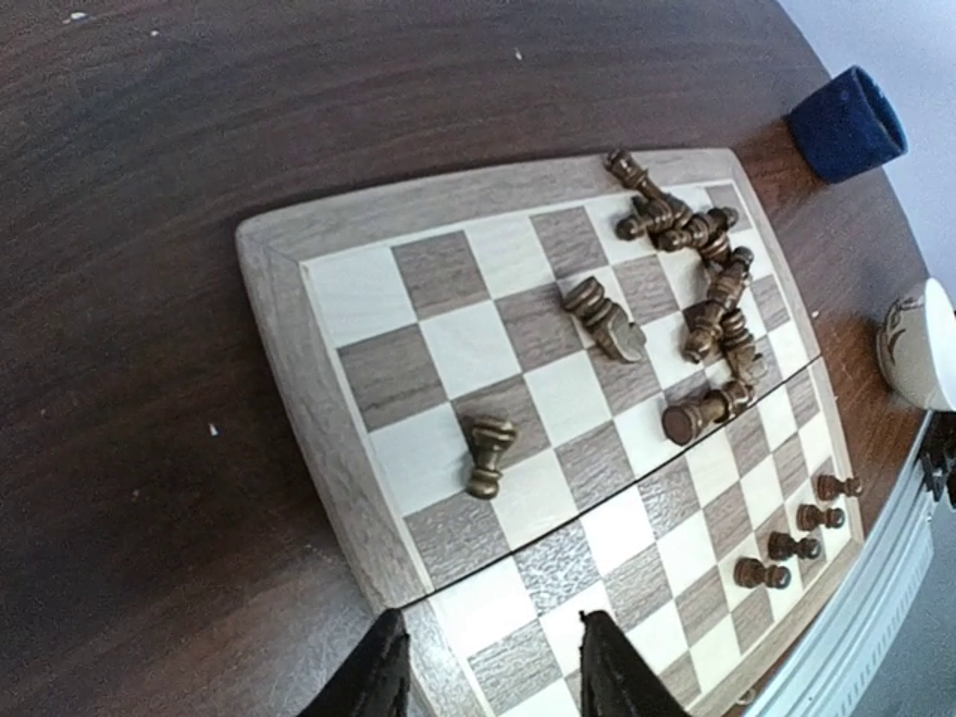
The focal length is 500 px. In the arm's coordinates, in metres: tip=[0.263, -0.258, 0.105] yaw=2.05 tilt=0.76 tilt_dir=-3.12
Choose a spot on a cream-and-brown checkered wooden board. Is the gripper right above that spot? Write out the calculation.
Cream-and-brown checkered wooden board: pixel (407, 299)
Spot straight below the gripper: (415, 579)
Error right in the image ≈ -0.006 m
Error up in the image ≈ 0.095 m
Image right, in the arm's axes = (cos(yaw), sin(yaw)) = (cos(2.05), sin(2.05)) = (-0.461, 0.887)
Image up, in the arm's axes = (-sin(yaw), cos(yaw)) = (-0.887, -0.461)
Move = error right × image right + error up × image up = -0.006 × (-0.461, 0.887) + 0.095 × (-0.887, -0.461) = (-0.081, -0.049) m
Target = tip + move = (0.263, -0.258) + (-0.081, -0.049) = (0.182, -0.307) m
Length of the move = √((-0.081)² + (-0.049)²) = 0.095 m
Lined up (within 0.02 m)? 0.095 ≥ 0.02, so no
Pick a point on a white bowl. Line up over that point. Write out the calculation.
White bowl: pixel (917, 332)
Spot straight below the gripper: (415, 579)
Error right in the image ≈ 0.380 m
Error up in the image ≈ 0.133 m
Image right, in the arm's axes = (cos(yaw), sin(yaw)) = (cos(2.05), sin(2.05)) = (-0.461, 0.887)
Image up, in the arm's axes = (-sin(yaw), cos(yaw)) = (-0.887, -0.461)
Move = error right × image right + error up × image up = 0.380 × (-0.461, 0.887) + 0.133 × (-0.887, -0.461) = (-0.293, 0.276) m
Target = tip + move = (0.263, -0.258) + (-0.293, 0.276) = (-0.030, 0.018) m
Length of the move = √((-0.293)² + 0.276²) = 0.403 m
Lined up already (within 0.02 m)? 0.403 ≥ 0.02, so no
